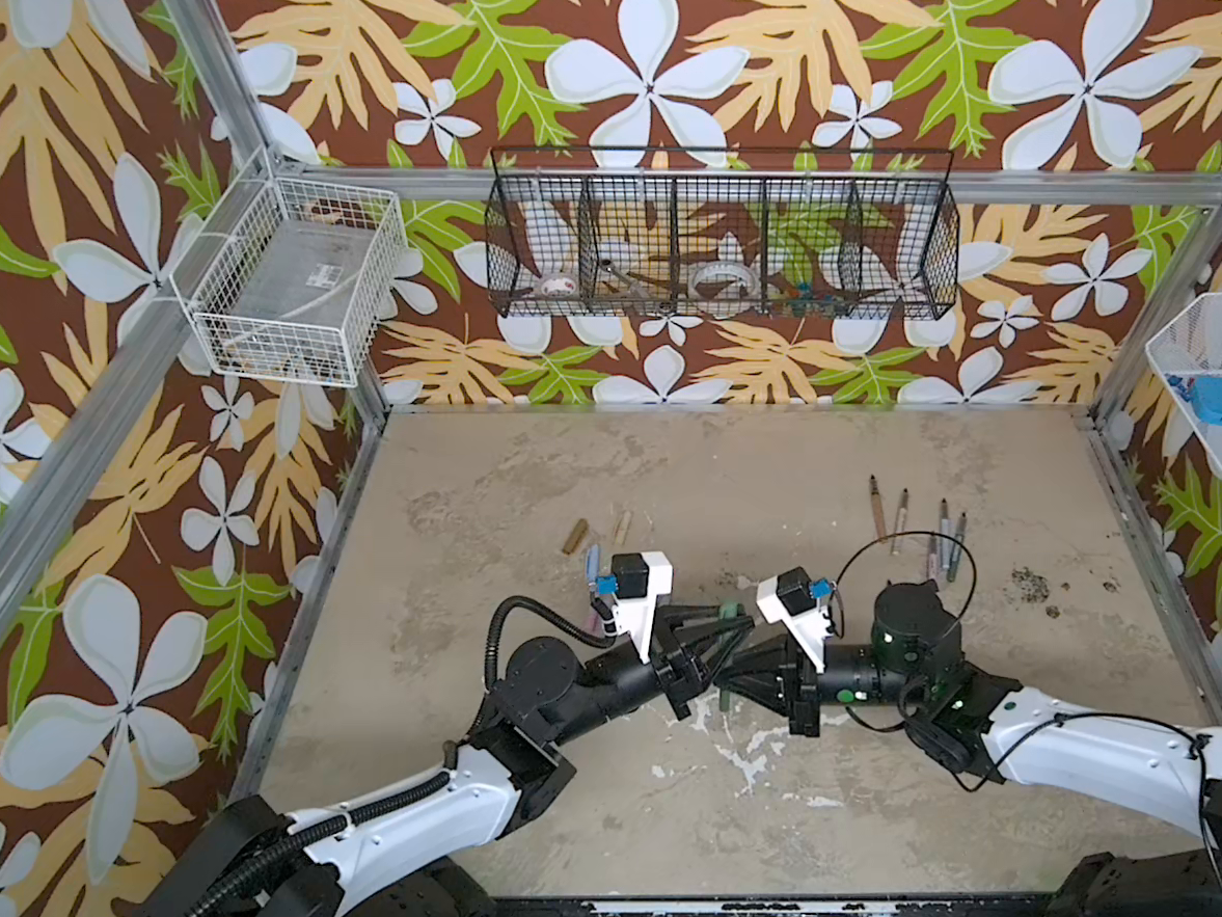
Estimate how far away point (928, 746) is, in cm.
64.9
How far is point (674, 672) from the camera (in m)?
0.65
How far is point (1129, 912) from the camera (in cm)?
60.2
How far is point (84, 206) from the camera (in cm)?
67.3
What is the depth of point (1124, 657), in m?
0.96
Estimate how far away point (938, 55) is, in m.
0.84
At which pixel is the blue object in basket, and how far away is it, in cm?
(1217, 400), 87.1 cm
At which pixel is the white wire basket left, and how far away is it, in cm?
(298, 278), 87.3 cm
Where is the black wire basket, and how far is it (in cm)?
(723, 234), 100.1 cm
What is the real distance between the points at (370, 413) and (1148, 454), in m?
1.23
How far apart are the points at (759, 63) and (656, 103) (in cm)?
12.5
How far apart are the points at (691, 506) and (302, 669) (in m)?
0.55
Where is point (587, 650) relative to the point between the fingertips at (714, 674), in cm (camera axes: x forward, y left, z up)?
-4.6, 11.7, 3.3
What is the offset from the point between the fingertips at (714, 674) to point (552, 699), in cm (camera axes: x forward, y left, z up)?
-15.2, 12.7, 1.9
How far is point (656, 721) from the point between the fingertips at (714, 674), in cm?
20.3
